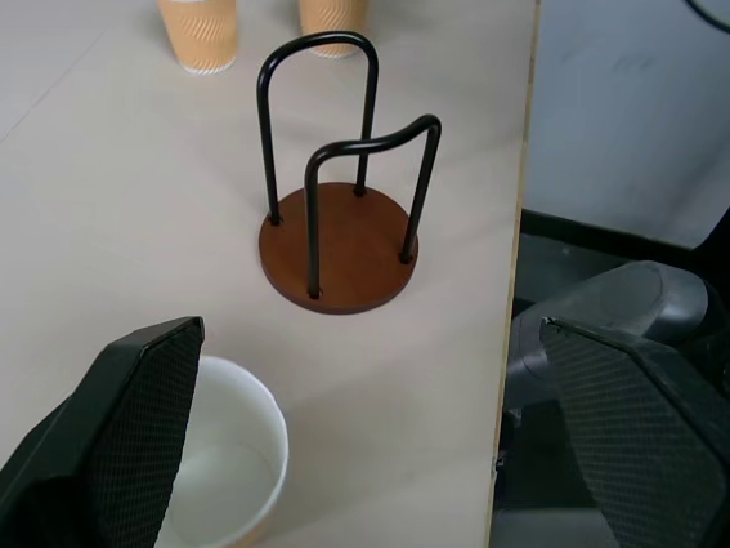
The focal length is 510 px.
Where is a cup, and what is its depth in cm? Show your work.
Position in the image: (196, 10)
Edge pixels: (166, 29), (236, 29)
Apparent size = 236 - 166 = 70 px
Physical size ≈ 5.6 cm
Depth = focal length × physical size / apparent size = 510 × 5.6 / 70 = 40.8 cm
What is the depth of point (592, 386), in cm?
8.7
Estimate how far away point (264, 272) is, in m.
0.332
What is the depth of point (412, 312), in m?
0.321
